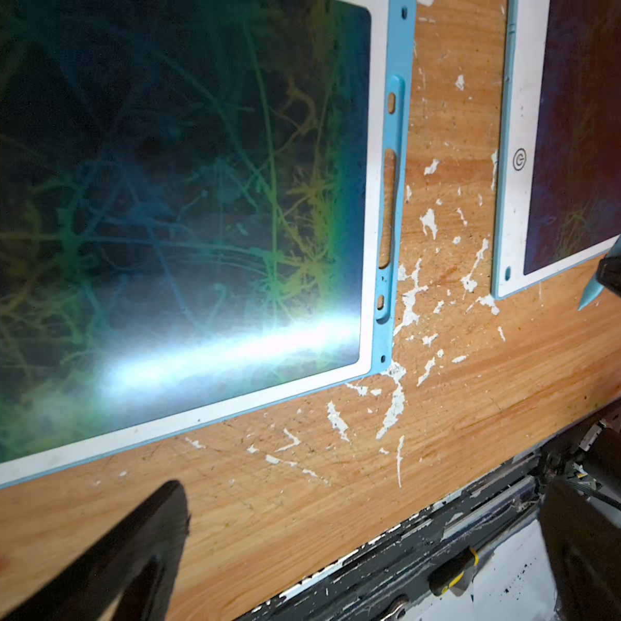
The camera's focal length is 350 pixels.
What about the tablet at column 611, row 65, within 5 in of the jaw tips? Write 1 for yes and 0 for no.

0

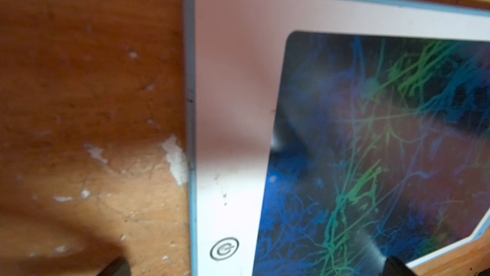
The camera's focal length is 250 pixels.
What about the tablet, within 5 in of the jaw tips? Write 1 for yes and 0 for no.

1

